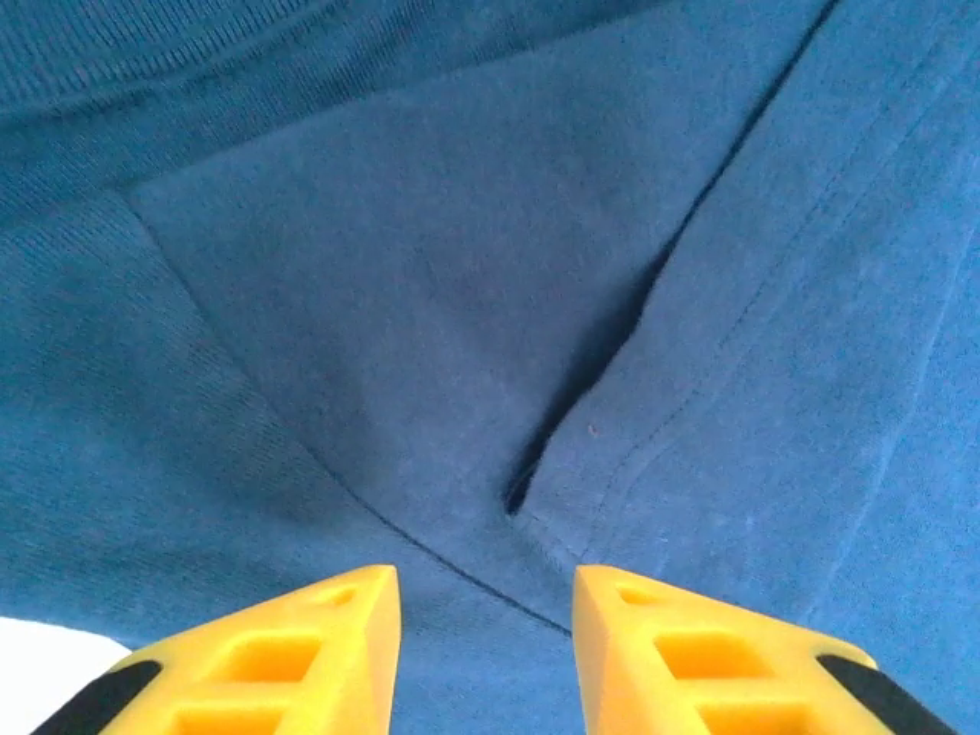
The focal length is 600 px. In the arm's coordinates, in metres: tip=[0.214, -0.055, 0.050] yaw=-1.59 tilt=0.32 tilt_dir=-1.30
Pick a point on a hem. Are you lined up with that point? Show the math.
Hem: at (590, 385)
Going straight down, the gripper lands at: (434, 485)
Gap right in the image ≈ 0.034 m
Gap up in the image ≈ 0.018 m
Image right, in the arm's axes = (cos(yaw), sin(yaw)) = (cos(-1.59), sin(-1.59)) = (-0.019, -1.000)
Image up, in the arm's axes = (-sin(yaw), cos(yaw)) = (1.000, -0.019)
Move = gap right · image right + gap up · image up = 0.034 · (-0.019, -1.000) + 0.018 · (1.000, -0.019) = (0.017, -0.034) m
Goal = tip + move = (0.214, -0.055) + (0.017, -0.034) = (0.231, -0.089) m
Length of the move = √(0.017² + (-0.034)²) = 0.038 m
Lined up (within 0.02 m)? 0.038 ≥ 0.02, so no
